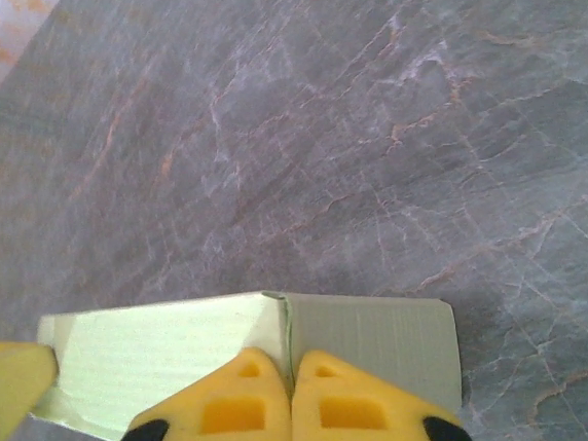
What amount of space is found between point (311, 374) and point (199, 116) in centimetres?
25.0

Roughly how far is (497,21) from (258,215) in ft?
0.499

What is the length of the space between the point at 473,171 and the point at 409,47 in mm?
70

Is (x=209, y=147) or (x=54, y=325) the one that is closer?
(x=54, y=325)

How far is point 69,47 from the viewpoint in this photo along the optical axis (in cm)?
49.6

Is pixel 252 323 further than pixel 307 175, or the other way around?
pixel 307 175

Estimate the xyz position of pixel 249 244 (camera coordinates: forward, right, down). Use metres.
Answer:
(0.242, -0.027, 0.014)

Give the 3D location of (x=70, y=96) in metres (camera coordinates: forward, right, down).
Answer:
(0.470, -0.265, -0.147)

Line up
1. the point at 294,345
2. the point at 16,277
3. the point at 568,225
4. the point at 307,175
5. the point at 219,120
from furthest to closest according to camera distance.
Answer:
the point at 16,277
the point at 219,120
the point at 307,175
the point at 568,225
the point at 294,345

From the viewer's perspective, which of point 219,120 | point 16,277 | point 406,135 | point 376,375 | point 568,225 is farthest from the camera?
point 16,277

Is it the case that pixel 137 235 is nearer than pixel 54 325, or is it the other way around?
pixel 54 325

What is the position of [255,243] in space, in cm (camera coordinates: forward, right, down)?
(23.9, -2.3, 1.3)

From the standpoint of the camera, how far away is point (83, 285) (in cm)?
37.8

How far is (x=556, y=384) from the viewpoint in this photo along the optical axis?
0.449ft

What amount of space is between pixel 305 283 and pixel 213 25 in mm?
211

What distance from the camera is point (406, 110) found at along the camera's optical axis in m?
0.188

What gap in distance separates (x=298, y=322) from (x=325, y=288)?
4.41 inches

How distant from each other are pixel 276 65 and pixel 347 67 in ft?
0.183

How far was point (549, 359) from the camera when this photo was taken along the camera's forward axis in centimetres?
13.9

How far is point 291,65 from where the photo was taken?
0.240 metres

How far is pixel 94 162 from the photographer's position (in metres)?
0.400

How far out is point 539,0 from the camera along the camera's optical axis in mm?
157

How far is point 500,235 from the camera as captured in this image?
0.508 feet
